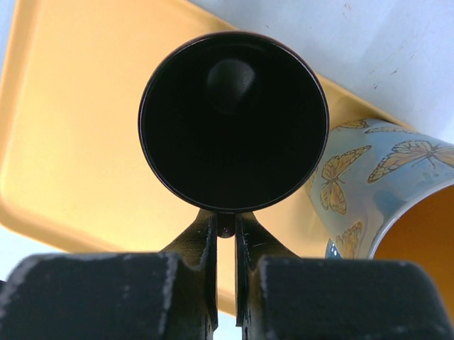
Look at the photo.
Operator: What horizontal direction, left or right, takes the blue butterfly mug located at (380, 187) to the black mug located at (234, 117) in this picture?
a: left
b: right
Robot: a: left
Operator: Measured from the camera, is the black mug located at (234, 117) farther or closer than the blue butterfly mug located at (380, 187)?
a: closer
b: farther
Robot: b: farther
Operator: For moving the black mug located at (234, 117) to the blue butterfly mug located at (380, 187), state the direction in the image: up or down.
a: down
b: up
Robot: a: down
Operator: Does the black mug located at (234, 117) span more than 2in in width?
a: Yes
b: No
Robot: a: Yes
